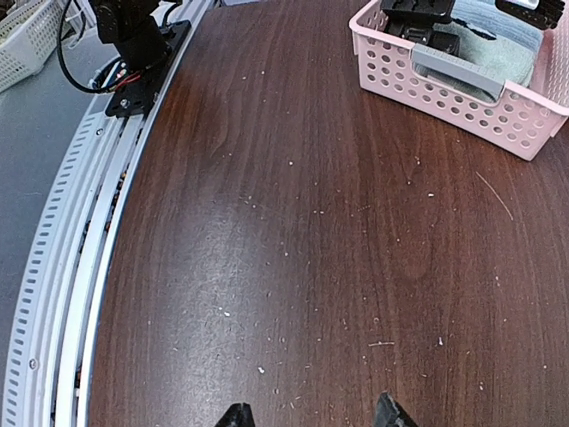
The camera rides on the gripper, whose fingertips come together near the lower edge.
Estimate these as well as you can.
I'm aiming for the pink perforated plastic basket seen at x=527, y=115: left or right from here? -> right
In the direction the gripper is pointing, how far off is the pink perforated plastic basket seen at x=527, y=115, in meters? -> 0.191 meters
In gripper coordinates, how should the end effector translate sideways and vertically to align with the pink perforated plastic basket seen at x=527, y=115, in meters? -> 0.181 meters right; 0.088 meters up
